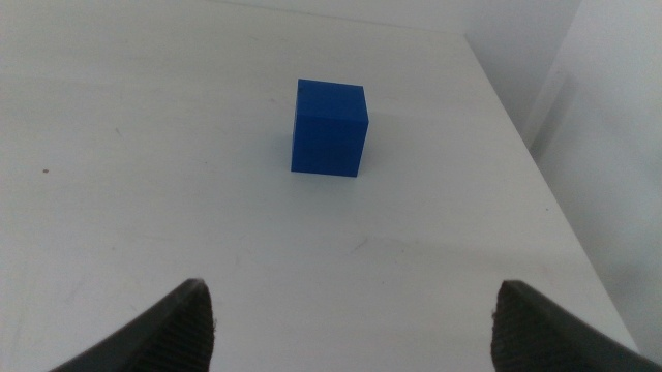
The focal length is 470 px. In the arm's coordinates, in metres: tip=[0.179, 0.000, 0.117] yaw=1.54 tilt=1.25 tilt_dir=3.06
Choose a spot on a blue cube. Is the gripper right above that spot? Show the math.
Blue cube: at (330, 130)
Spot straight below the gripper: below the picture
Error right in the picture ~ 0.004 m
Error up in the picture ~ 0.209 m
Picture right, in the arm's axes = (cos(yaw), sin(yaw)) = (cos(1.54), sin(1.54)) = (0.031, 1.000)
Picture up, in the arm's axes = (-sin(yaw), cos(yaw)) = (-1.000, 0.031)
Move = error right * picture right + error up * picture up = 0.004 * (0.031, 1.000) + 0.209 * (-1.000, 0.031) = (-0.209, 0.010) m
Goal = tip + move = (0.179, 0.000) + (-0.209, 0.010) = (-0.030, 0.010) m
Distance to move = sqrt((-0.209)**2 + 0.010**2) = 0.209 m
Lined up (within 0.02 m)? 0.209 >= 0.02, so no
